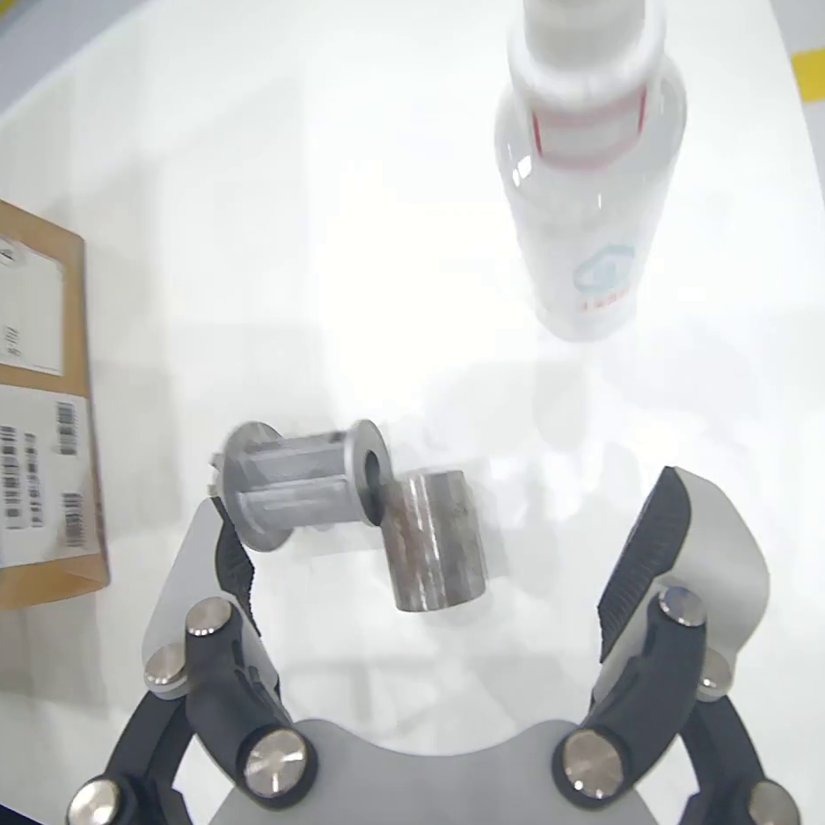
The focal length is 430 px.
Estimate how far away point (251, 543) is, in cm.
17.7
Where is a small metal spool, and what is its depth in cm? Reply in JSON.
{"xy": [300, 487], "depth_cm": 16.9}
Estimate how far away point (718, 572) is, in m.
0.08
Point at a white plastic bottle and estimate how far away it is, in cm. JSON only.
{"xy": [590, 185], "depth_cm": 8.2}
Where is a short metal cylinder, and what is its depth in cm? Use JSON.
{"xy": [436, 545], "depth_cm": 17.0}
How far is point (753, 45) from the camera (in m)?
0.16
